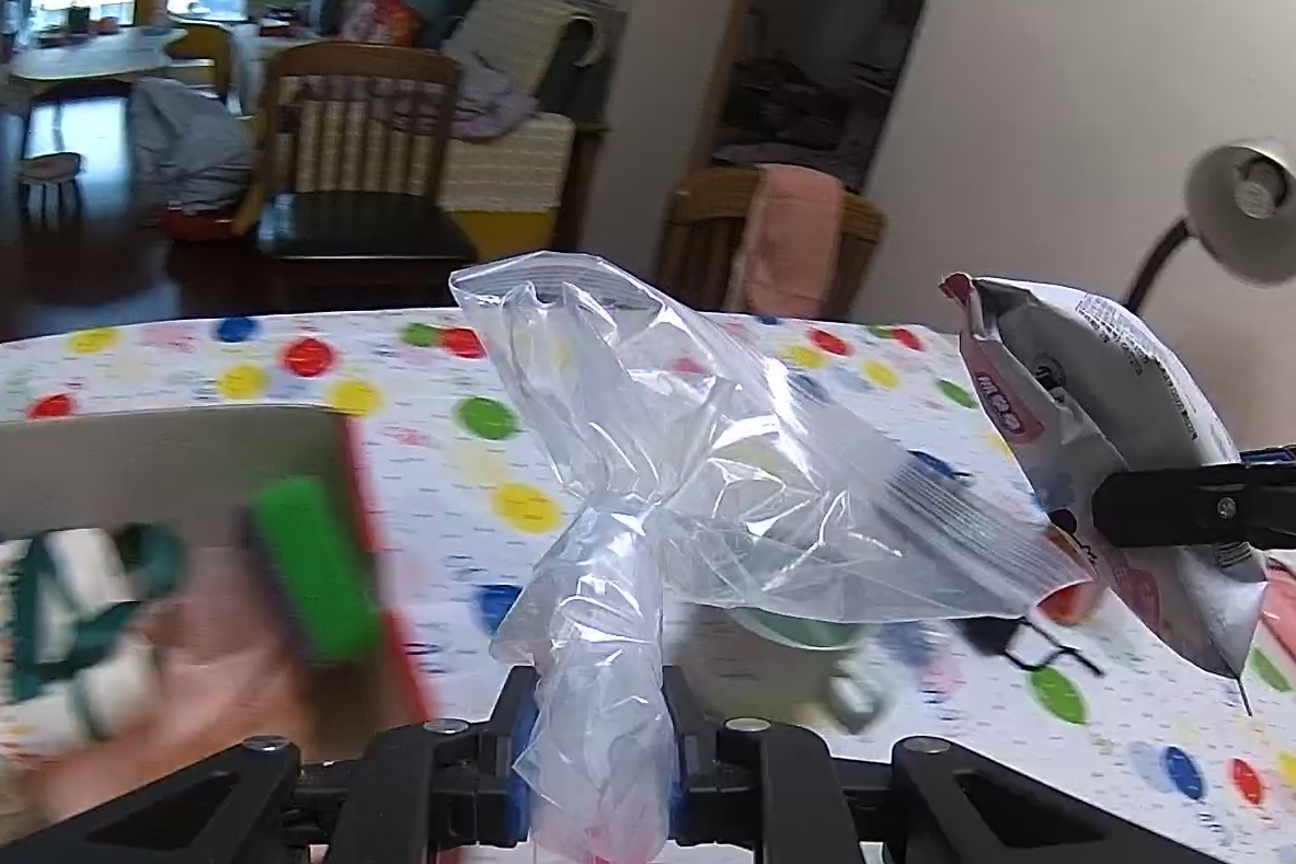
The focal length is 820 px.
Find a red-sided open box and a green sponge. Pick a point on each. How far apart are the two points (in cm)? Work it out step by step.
Red-sided open box: pixel (78, 463), depth ≈ 30.9 cm
Green sponge: pixel (313, 573), depth ≈ 27.4 cm
Gap across the image ≈ 13.5 cm
Depth gap = 30.9 − 27.4 = 3.5 cm
Distance = √(gap across the image² + depth gap²) = √(13.5² + 3.5²) = 13.9 cm
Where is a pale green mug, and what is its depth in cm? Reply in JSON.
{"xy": [779, 660], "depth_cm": 34.7}
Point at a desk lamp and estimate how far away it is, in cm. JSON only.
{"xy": [1250, 211], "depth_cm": 53.2}
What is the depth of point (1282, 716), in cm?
46.8
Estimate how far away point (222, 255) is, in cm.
224.0
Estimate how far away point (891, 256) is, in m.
1.29
